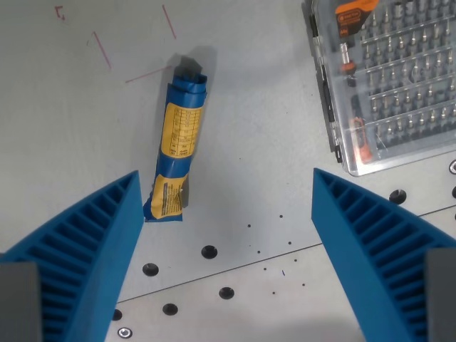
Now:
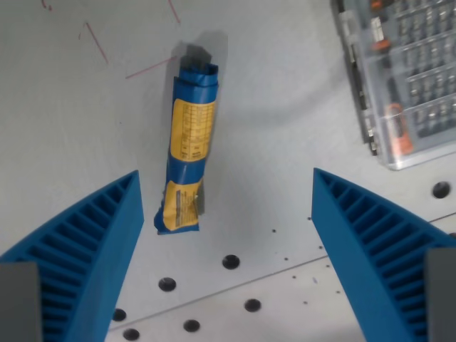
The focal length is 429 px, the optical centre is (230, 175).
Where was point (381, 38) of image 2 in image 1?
[348, 60]
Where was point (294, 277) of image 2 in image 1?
[265, 269]
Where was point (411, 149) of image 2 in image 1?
[370, 158]
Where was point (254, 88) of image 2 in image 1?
[237, 97]
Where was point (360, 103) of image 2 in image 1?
[329, 116]
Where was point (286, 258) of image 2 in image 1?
[258, 251]
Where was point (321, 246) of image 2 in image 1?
[292, 242]
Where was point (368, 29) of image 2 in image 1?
[336, 52]
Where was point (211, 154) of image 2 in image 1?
[196, 153]
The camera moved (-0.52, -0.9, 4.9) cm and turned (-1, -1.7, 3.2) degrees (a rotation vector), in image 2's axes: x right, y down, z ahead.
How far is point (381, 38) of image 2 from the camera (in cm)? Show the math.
In image 1: (348, 60)
Lens distortion: small
Without the rotation = (348, 60) rotated by (1, 1.7, -3.2) degrees = (356, 44)
Disparity in x = 356 - 381 = -25 px
Pixels from centre = 356 - 230 = 126 px
Depth = (focal length * move right - pixels from centre * move ahead) / disparity = (429 * (-0.52) - 126 * 4.9) / (-25) = (-223.08 - 617.4) / (-25) = -840.48 / (-25) = 33.6 cm
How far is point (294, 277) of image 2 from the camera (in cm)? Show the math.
In image 1: (265, 269)
Lens distortion: small
Without the rotation = (265, 269) rotated by (1, 1.7, -3.2) degrees = (283, 259)
Disparity in y = 259 - 277 = -18 px
Pixels from centre = 259 - 175 = 84 px
Depth = (focal length * move down - pixels from centre * move ahead) / disparity = (429 * (-0.9) - 84 * 4.9) / (-18) = (-386.1 - 411.6) / (-18) = -797.7 / (-18) = 44.3 cm
